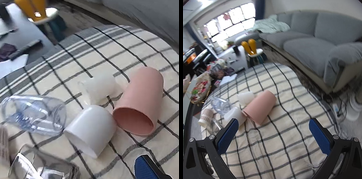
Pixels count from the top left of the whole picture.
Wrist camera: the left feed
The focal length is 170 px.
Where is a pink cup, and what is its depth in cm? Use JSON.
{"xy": [139, 105], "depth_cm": 22.3}
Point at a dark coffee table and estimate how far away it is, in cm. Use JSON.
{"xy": [0, 31], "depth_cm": 96.1}
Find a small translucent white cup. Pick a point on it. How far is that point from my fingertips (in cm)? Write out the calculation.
Where the fingertips would meet: at (64, 152), depth ≈ 13.1 cm
Small translucent white cup: at (98, 86), depth ≈ 30.2 cm
Ahead = object depth - fingertip depth = 30.2 - 13.1 = 17.1 cm
Right of the fingertips ≈ 6.1 cm
Down from the fingertips ≈ -7.4 cm
Total distance = √(ahead² + right² + down²) = √(17.1² + 6.1² + (-7.4)²) = 19.6 cm
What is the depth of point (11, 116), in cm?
30.0
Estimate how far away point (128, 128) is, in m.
0.276
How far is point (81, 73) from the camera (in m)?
0.386
